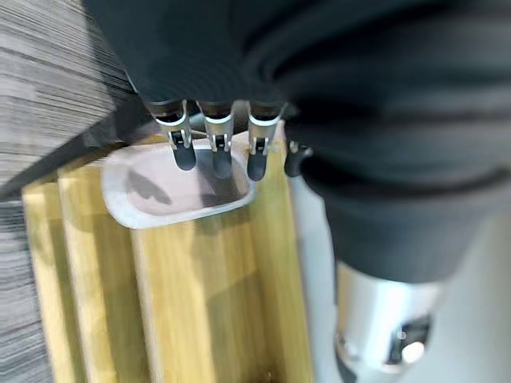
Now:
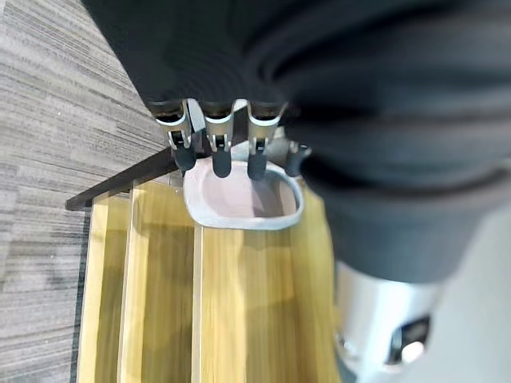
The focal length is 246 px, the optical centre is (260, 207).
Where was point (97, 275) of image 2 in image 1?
[47, 269]
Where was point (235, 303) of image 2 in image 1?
[193, 296]
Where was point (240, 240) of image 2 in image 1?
[191, 231]
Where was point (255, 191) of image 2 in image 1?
[202, 175]
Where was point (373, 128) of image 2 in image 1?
on the gripper
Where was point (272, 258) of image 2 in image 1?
[232, 240]
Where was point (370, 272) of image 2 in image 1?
on the gripper
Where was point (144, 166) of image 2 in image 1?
[58, 157]
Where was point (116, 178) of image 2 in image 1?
[33, 169]
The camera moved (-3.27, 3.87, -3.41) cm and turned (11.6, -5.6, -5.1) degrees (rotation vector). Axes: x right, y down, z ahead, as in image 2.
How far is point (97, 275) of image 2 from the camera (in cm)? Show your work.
Match in image 1: (47, 269)
Lens distortion: small
With the camera's turn undone = (47, 269) rotated by (-11.6, 5.6, 5.1) degrees = (68, 300)
Shift in x = 68 - 97 = -29 px
Pixels from centre = 68 - 260 = -192 px
Depth = (focal length * move right - pixels from centre * move ahead) / shift = (246 * (-3.27) - (-192) * (-3.41)) / (-29) = (-804.42 - 654.72) / (-29) = -1459.14 / (-29) = 50.3 cm
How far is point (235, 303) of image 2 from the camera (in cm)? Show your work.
Match in image 1: (193, 296)
Lens distortion: small
With the camera's turn undone = (193, 296) rotated by (-11.6, 5.6, 5.1) degrees = (203, 348)
Shift in y = 348 - 303 = 45 px
Pixels from centre = 348 - 207 = 141 px
Depth = (focal length * move down - pixels from centre * move ahead) / shift = (246 * 3.87 - 141 * (-3.41)) / 45 = (952.02 - (-480.81)) / 45 = 1432.83 / 45 = 31.8 cm
